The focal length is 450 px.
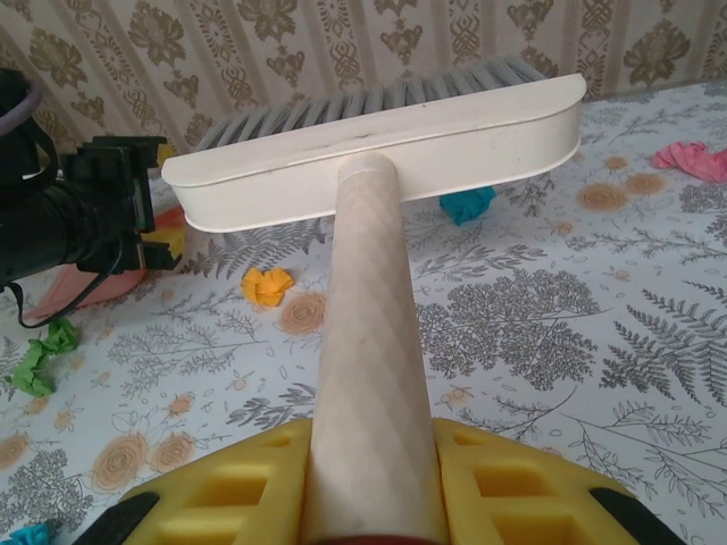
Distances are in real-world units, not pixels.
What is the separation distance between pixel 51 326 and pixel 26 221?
0.179 m

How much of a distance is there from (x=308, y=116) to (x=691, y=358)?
0.904 feet

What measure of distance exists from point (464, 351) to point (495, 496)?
252 mm

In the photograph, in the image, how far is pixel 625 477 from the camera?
0.241m

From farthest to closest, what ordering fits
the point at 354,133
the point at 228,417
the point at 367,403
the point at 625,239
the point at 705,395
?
the point at 625,239 → the point at 228,417 → the point at 705,395 → the point at 354,133 → the point at 367,403

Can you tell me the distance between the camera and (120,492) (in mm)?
300

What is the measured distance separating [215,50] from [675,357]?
556mm

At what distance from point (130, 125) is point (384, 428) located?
0.667 metres

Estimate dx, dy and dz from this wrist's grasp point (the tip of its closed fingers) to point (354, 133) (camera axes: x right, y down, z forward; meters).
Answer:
(-0.005, -0.084, 0.061)

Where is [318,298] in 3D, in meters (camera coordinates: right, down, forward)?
(-0.042, 0.022, 0.386)

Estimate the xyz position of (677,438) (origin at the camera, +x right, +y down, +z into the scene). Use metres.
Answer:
(0.176, 0.095, 0.249)

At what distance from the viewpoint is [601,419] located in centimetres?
26.5

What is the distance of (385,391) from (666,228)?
369mm

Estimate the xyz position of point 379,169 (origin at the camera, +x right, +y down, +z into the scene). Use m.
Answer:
(0.004, -0.033, 0.141)

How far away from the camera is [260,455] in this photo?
0.254ft

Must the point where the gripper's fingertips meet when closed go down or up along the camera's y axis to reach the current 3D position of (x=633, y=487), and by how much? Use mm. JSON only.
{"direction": "down", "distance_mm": 81}

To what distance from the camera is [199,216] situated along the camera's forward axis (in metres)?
0.164

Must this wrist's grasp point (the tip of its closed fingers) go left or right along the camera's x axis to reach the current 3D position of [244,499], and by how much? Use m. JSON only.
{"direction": "left", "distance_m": 0.022}

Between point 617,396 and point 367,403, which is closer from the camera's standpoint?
point 367,403

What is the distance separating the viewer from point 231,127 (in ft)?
0.661

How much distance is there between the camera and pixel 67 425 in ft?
1.149

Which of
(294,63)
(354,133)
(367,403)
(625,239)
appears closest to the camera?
(367,403)

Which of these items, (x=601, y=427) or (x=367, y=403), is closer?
(x=367, y=403)

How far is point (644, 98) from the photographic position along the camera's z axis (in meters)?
0.487

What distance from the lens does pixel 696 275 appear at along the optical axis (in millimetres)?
319

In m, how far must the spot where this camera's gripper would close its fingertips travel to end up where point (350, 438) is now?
0.023

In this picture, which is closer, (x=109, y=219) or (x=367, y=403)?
(x=367, y=403)
